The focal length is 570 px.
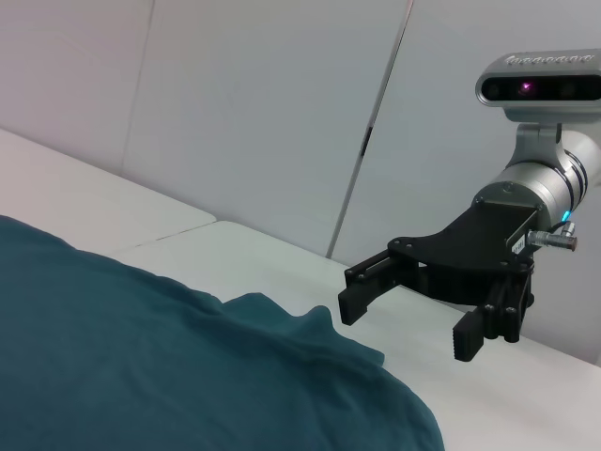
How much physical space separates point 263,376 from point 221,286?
209mm

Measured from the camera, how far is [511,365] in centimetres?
66.5

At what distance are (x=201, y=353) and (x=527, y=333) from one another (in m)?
0.495

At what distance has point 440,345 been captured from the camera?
666mm

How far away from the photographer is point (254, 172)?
34.22 inches

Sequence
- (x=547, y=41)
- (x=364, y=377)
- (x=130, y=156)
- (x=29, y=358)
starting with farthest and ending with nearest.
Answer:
(x=130, y=156) > (x=547, y=41) > (x=364, y=377) > (x=29, y=358)

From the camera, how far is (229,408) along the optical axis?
16.73 inches

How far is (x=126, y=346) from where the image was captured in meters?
0.462

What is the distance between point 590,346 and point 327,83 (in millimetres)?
495

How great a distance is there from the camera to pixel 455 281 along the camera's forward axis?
0.356 metres

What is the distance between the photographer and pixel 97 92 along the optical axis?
94.0 cm

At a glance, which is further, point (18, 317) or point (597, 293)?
point (597, 293)

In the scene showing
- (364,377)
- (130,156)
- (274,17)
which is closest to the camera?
(364,377)

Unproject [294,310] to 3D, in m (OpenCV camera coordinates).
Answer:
(0.000, 0.091, 0.641)

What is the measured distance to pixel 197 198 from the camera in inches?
36.04

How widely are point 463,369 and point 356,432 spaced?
0.738 ft

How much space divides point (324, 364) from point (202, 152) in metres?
0.490

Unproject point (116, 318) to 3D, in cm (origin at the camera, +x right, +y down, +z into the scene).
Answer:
(-15.4, 7.7, 50.0)

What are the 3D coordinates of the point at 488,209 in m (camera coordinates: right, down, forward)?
(0.139, -0.015, 0.413)

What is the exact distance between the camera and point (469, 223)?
15.69 inches

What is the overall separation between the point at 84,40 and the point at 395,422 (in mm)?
775

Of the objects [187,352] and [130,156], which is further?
[130,156]
